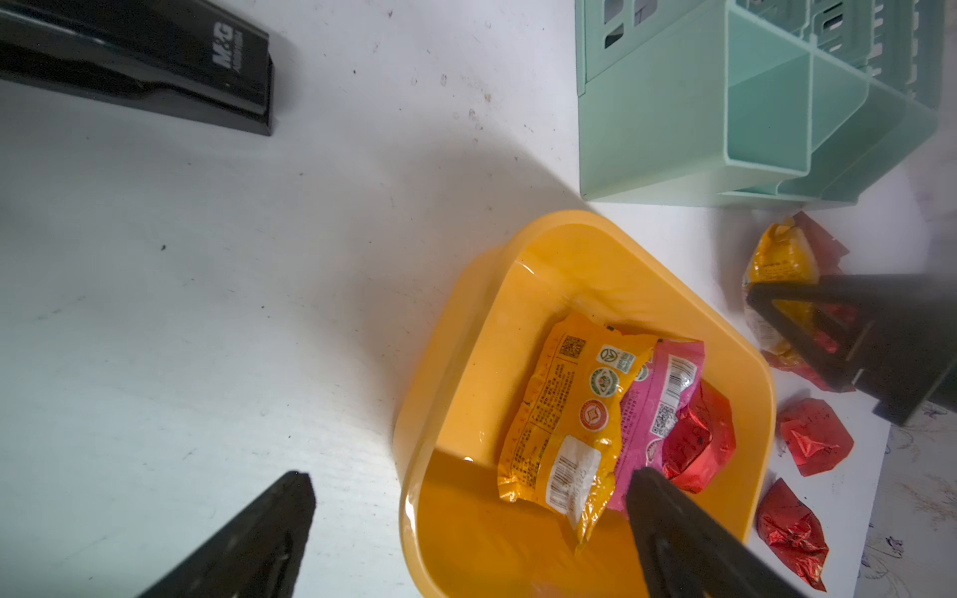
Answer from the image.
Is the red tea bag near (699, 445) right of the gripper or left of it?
Right!

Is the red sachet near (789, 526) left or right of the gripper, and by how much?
Estimate: 12.1 inches to the right.

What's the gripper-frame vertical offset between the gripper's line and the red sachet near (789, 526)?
About 9.7 inches down.

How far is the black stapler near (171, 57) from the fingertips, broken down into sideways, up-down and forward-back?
Roughly 3.8 inches to the left, 4.1 inches up and 2.5 inches forward.

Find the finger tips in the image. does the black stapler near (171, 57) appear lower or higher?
The black stapler near (171, 57) is higher in the image.

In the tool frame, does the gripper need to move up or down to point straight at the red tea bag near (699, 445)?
For pointing at the red tea bag near (699, 445), the required vertical shift in the gripper frame is down.

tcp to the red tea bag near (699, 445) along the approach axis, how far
Something like 3.4 inches.

